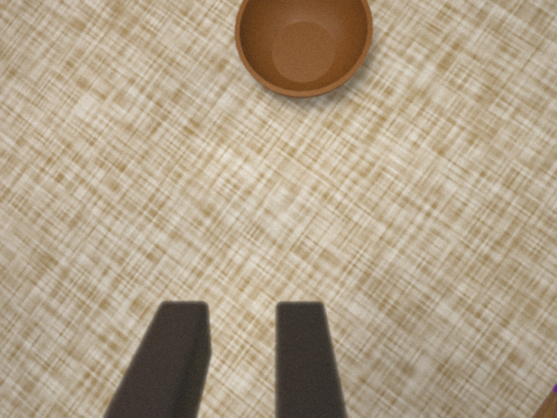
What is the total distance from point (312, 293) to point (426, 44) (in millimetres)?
177

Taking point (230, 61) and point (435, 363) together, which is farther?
point (230, 61)

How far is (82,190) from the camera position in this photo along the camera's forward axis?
251mm

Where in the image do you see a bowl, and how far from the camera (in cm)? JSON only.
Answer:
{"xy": [303, 43], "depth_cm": 24.3}

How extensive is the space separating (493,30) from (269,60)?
0.145m

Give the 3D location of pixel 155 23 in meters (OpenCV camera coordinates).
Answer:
(-0.085, -0.128, 0.256)

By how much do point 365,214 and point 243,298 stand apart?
9.4cm

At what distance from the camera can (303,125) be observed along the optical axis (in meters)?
0.243

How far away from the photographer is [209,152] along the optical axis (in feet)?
0.808

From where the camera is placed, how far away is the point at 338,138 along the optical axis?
240 millimetres

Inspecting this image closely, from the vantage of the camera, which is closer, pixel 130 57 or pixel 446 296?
pixel 446 296

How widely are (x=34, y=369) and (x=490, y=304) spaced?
0.966ft

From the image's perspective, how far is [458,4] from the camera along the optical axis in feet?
0.790

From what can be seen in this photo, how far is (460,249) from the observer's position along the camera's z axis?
229 millimetres

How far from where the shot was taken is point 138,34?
0.842ft

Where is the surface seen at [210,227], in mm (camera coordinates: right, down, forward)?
(-45, 12, 242)

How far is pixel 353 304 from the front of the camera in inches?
9.11
